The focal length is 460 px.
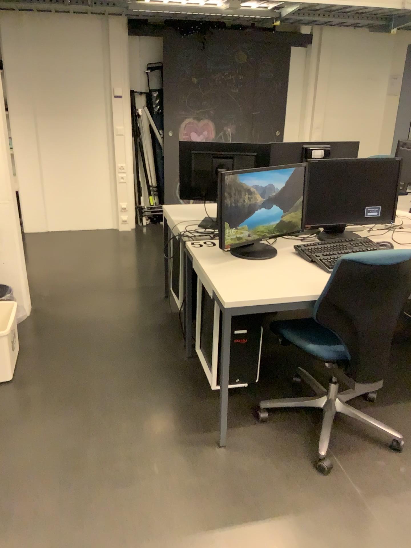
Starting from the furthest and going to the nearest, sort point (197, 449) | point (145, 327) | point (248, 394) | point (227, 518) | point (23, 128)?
point (23, 128) > point (145, 327) > point (248, 394) > point (197, 449) > point (227, 518)

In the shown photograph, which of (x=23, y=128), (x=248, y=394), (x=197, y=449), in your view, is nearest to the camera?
(x=197, y=449)

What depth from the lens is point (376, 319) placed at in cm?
182

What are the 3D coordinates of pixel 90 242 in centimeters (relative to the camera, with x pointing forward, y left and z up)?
(480, 120, 27)

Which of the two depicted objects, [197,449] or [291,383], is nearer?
[197,449]

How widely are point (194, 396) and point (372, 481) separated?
0.93 meters

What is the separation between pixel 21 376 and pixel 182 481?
3.77ft

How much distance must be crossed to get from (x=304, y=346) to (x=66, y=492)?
1152mm

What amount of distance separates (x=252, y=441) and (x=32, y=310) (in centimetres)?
194

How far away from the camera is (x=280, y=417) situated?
227 cm

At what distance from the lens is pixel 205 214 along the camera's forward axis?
3.05m

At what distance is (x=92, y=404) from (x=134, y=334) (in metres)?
0.75

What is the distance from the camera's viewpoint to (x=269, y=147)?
8.80 feet

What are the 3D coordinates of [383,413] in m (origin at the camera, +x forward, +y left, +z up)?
(2.31, -0.90, -0.73)

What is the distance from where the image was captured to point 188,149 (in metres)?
2.79

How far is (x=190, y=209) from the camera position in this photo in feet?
10.1

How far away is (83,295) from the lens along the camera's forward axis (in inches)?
140

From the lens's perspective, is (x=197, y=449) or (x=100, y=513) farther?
(x=197, y=449)

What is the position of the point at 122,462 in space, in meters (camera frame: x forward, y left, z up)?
(1.96, 0.35, -0.83)

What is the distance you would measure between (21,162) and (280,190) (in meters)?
3.44

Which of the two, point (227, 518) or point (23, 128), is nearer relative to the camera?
point (227, 518)

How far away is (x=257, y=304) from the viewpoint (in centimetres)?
186

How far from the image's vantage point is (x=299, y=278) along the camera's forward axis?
2.06 meters
